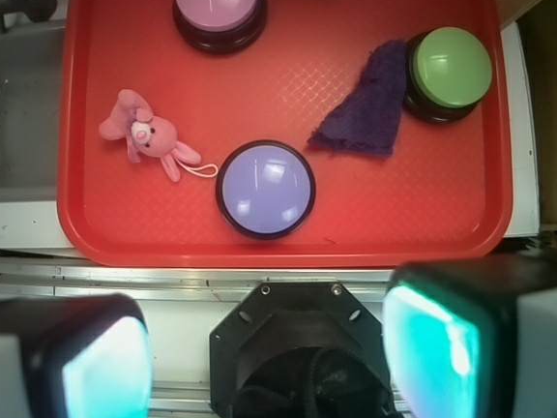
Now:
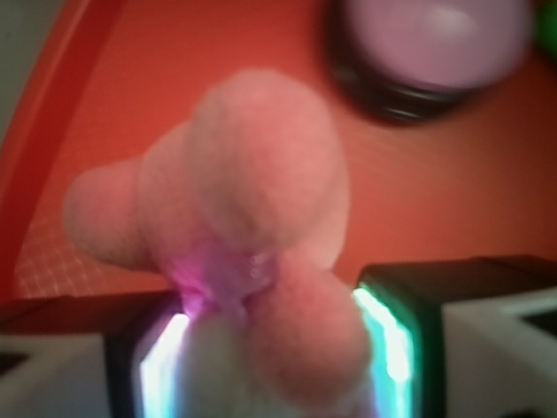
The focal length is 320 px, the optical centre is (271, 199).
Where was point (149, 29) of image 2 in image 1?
[118, 60]
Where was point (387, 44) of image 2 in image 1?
[213, 18]
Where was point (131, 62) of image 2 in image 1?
[115, 77]
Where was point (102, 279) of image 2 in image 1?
[141, 178]
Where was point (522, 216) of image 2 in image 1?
[327, 64]
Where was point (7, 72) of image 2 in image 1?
[59, 108]
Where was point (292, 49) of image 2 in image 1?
[183, 41]
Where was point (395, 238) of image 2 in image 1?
[267, 101]
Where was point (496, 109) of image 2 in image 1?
[289, 22]
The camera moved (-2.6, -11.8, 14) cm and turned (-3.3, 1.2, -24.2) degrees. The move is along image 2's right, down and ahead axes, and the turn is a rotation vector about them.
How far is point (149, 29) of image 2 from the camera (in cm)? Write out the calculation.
Match in image 1: (118, 60)
Lens distortion: too large to triangulate
Depth by eye: about 13.6 cm
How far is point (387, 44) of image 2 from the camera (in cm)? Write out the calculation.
Match in image 1: (213, 18)
Lens distortion: small
Corrected for the turn = (213, 18) rotated by (3.3, -1.2, 24.2) degrees = (290, -17)
Shift in x = 290 - 387 = -97 px
Pixels from centre = 290 - 271 = 19 px
Depth = (focal length * move right - pixels from centre * move ahead) / shift = (320 * (-2.6) - 19 * 14) / (-97) = (-832 - 266) / (-97) = -1098 / (-97) = 11.3 cm
